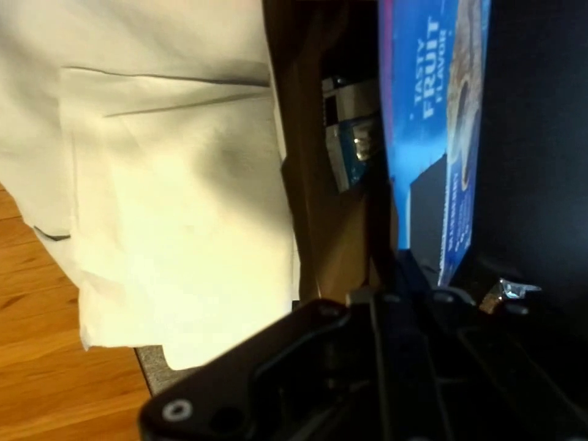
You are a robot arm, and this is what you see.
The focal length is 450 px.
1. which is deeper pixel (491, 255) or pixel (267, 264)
pixel (491, 255)
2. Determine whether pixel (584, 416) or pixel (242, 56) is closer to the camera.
pixel (584, 416)
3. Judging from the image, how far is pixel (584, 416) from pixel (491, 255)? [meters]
~0.327 meters
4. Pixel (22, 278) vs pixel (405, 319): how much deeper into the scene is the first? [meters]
~1.015 meters
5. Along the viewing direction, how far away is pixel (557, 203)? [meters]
~0.368 meters
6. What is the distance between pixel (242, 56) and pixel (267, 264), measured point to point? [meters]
~0.120 meters
